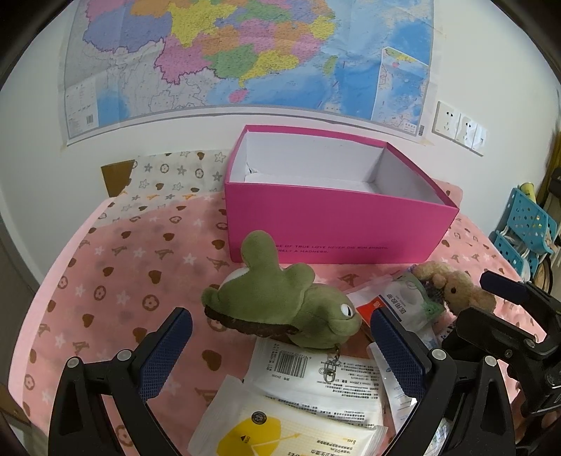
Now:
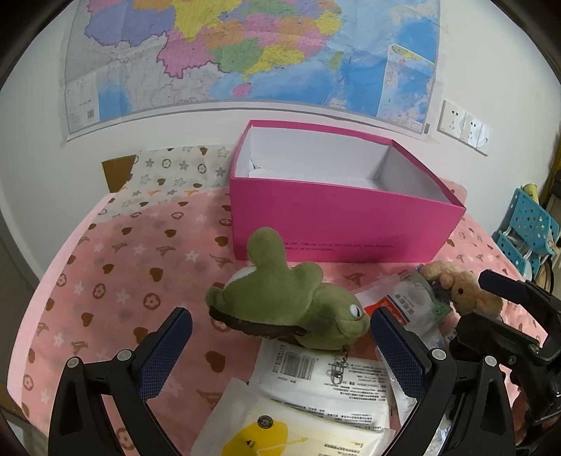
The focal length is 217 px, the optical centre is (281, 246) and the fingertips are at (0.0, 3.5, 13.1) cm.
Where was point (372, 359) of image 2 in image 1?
[364, 357]
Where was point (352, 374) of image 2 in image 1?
[344, 372]
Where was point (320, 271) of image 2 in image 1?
[312, 272]
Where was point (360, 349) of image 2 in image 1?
[352, 348]
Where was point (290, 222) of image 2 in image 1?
[284, 225]
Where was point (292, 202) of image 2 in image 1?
[285, 206]
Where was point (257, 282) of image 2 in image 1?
[250, 283]
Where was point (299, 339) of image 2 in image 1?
[292, 338]
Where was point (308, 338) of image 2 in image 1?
[301, 337]
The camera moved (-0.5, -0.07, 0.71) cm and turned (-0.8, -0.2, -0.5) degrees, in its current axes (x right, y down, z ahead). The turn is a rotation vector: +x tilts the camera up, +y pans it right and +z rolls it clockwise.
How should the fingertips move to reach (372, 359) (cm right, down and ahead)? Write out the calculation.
Match in image 1: (364, 357)
Lens distortion: too large to triangulate
Estimated depth: about 16.2 cm
Right of the camera: about 8.2 cm
Down from the camera: about 10.0 cm
From the fingertips = (right, down, depth) - fingertips = (8.2, 10.0, 16.2) - (0.0, 3.5, 13.1) = (8.2, 6.5, 3.1) cm
If I closed now, would that point be between the fingertips? no
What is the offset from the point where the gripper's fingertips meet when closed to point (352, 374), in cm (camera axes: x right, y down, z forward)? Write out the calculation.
Match in image 1: (344, 372)
Lens distortion: too large to triangulate
Estimated depth: about 15.0 cm
Right of the camera: about 5.9 cm
Down from the camera: about 10.6 cm
From the fingertips = (right, down, depth) - fingertips = (5.9, 10.6, 15.0) - (0.0, 3.5, 13.1) = (5.9, 7.1, 1.9) cm
If I closed now, would that point be between the fingertips? no
